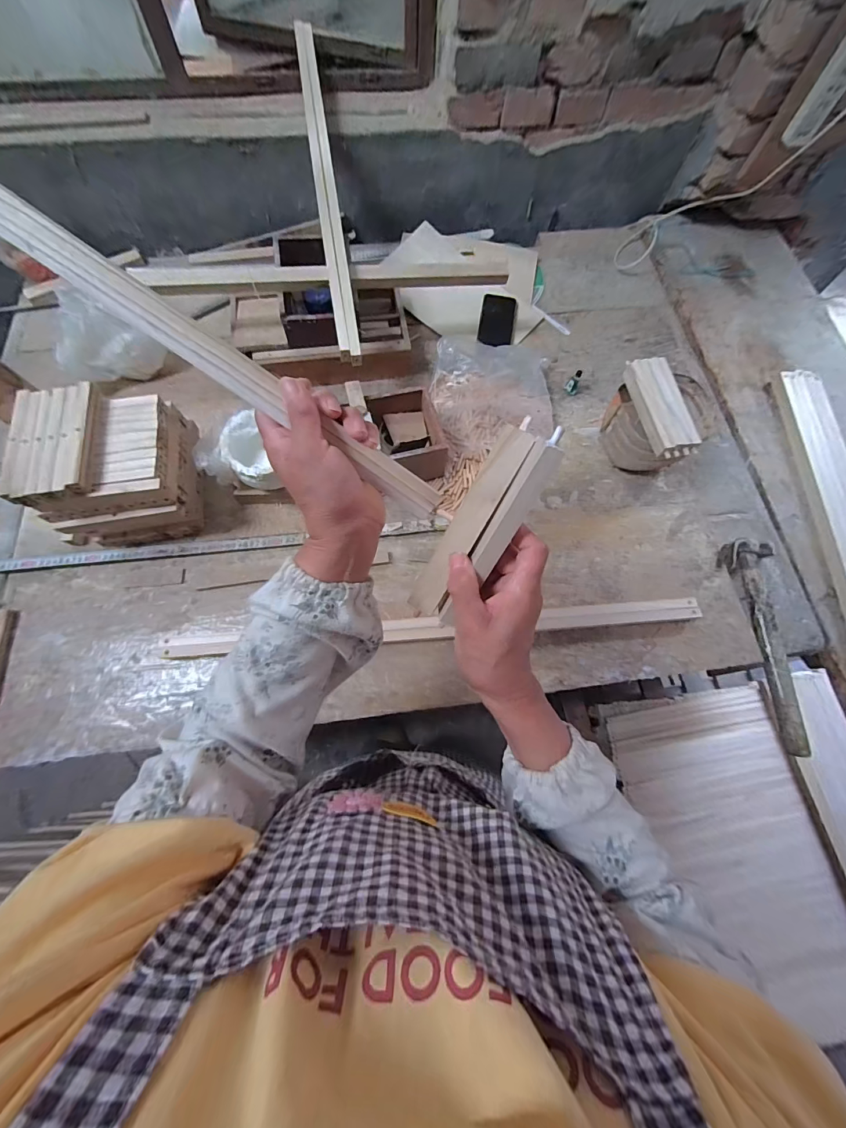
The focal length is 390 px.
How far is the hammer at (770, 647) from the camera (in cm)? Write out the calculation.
Edge pixels: (748, 540), (790, 756)
Physical size across the line of sight ≈ 36.2 cm
Size in the image = sqrt((790 - 748)^2 + (756 - 540)^2) = 220 px
Depth = focal length * physical size / size in the image = 390 * 36.2 / 220 = 64.2 cm
